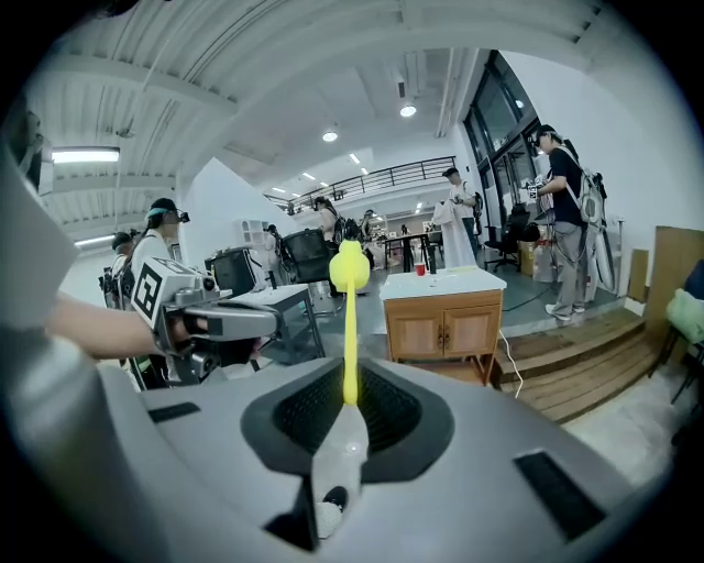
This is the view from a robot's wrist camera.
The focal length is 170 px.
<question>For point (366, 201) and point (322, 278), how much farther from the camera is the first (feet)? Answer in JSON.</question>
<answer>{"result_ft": 14.0}</answer>
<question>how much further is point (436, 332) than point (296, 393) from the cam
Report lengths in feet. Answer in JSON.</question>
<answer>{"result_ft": 2.3}</answer>
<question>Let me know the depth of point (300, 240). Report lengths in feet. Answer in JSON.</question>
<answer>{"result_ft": 5.7}</answer>
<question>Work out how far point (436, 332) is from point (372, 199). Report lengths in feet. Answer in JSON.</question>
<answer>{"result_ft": 20.4}</answer>
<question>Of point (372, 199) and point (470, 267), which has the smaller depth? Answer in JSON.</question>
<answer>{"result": "point (470, 267)"}</answer>
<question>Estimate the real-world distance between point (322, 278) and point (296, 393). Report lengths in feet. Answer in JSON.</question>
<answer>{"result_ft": 5.9}</answer>
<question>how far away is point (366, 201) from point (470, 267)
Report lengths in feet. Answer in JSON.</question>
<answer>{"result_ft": 19.4}</answer>
